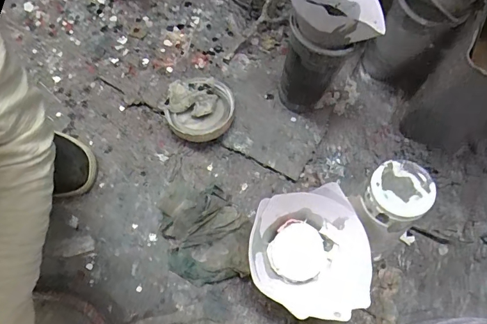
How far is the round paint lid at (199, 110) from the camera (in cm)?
58.6
